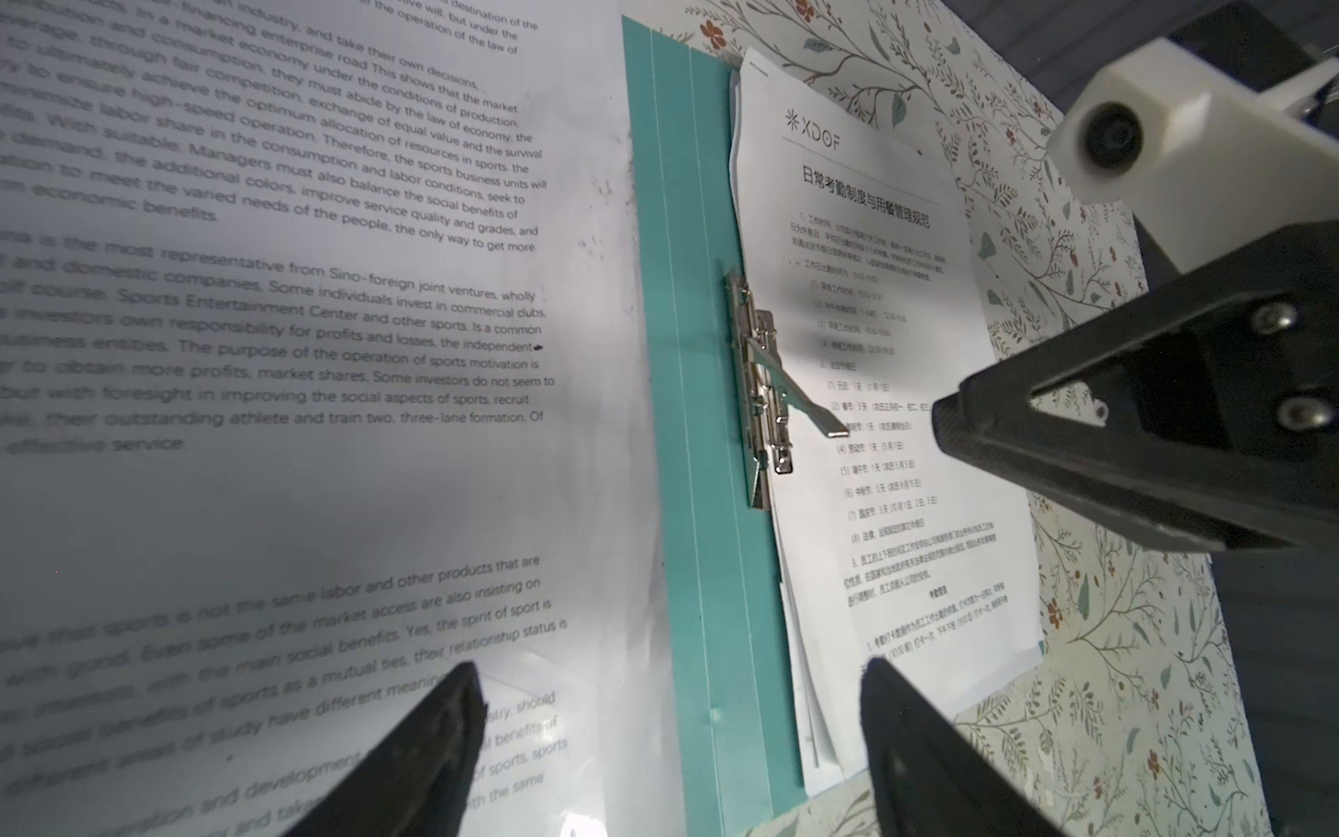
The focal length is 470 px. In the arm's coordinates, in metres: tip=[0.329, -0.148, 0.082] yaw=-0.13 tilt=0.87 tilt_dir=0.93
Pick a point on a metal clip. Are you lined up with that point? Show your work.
Metal clip: at (769, 390)
Spot straight below the gripper: (564, 641)
Gap right in the picture ≈ 0.085 m
Gap up in the picture ≈ 0.089 m
Picture right, in the arm's axes = (cos(yaw), sin(yaw)) = (cos(-0.13), sin(-0.13)) = (0.992, -0.130)
Picture up, in the arm's axes = (-sin(yaw), cos(yaw)) = (0.130, 0.992)
Move = gap right × picture right + gap up × picture up = 0.085 × (0.992, -0.130) + 0.089 × (0.130, 0.992) = (0.096, 0.077) m
New position = tip + move = (0.329, -0.148) + (0.096, 0.077) = (0.425, -0.071) m
Distance to move = √(0.096² + 0.077²) = 0.123 m
Lined up (within 0.02 m)? 0.123 ≥ 0.02, so no
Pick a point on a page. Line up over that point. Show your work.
Page: at (328, 448)
Spot straight below the gripper: (564, 641)
Gap right in the picture ≈ -0.068 m
Gap up in the picture ≈ 0.052 m
Picture right, in the arm's axes = (cos(yaw), sin(yaw)) = (cos(-0.13), sin(-0.13)) = (0.992, -0.130)
Picture up, in the arm's axes = (-sin(yaw), cos(yaw)) = (0.130, 0.992)
Move = gap right × picture right + gap up × picture up = -0.068 × (0.992, -0.130) + 0.052 × (0.130, 0.992) = (-0.061, 0.060) m
New position = tip + move = (0.329, -0.148) + (-0.061, 0.060) = (0.268, -0.088) m
Distance to move = √((-0.061)² + 0.060²) = 0.086 m
Lined up to begin with (within 0.02 m)? 0.086 ≥ 0.02, so no
